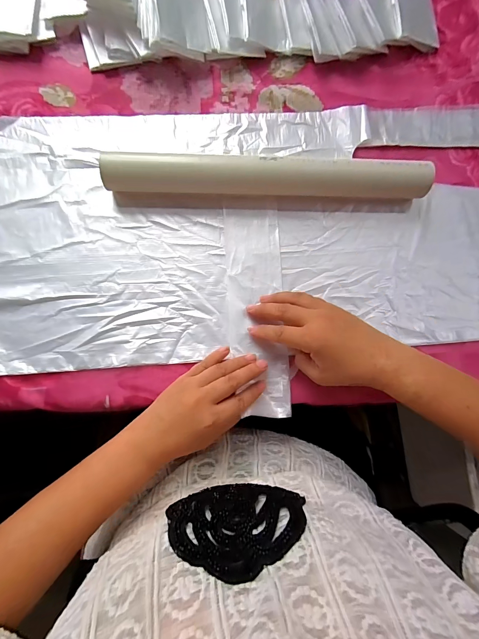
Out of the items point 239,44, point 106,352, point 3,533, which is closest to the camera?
point 3,533

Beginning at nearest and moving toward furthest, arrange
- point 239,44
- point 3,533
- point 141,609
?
point 141,609 < point 3,533 < point 239,44

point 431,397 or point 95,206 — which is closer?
point 431,397

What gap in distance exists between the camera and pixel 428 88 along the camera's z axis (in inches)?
15.19

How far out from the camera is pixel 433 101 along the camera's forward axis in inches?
15.12

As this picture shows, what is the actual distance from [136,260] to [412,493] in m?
1.012

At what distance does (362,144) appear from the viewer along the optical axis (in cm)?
37.0

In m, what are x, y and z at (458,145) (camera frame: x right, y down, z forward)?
(0.266, -0.212, 0.375)

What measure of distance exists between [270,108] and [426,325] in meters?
0.316

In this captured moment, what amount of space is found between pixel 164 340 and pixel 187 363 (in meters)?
0.036

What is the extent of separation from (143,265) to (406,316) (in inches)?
11.96

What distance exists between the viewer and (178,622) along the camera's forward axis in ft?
0.554

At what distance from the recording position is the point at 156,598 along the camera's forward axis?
0.177m

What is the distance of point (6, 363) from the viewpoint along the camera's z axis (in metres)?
0.322

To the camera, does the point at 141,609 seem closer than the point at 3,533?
Yes

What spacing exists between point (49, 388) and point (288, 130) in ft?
1.311

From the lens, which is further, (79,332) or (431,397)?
(79,332)

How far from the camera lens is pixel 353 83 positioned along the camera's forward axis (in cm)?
38.4

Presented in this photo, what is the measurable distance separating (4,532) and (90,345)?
0.167 m

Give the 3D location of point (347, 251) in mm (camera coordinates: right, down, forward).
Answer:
(127, -80, 362)

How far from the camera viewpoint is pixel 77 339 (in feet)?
1.083

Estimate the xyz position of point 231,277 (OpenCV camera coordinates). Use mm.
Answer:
(-9, -47, 347)

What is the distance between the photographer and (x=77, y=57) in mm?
364
